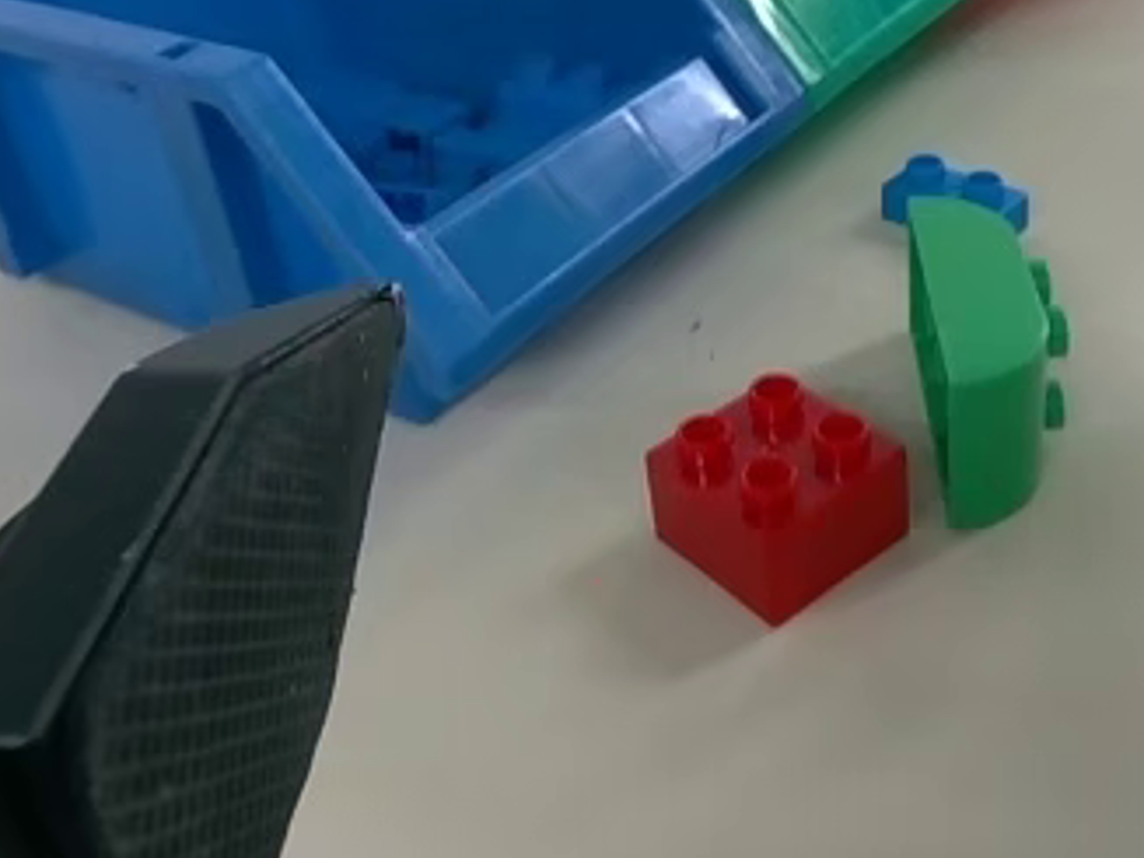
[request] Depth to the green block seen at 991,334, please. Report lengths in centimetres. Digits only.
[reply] 22.9
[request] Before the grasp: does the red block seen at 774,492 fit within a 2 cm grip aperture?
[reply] No
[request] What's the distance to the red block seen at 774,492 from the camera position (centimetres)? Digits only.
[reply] 21.0
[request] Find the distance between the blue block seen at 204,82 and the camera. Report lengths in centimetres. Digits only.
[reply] 23.9
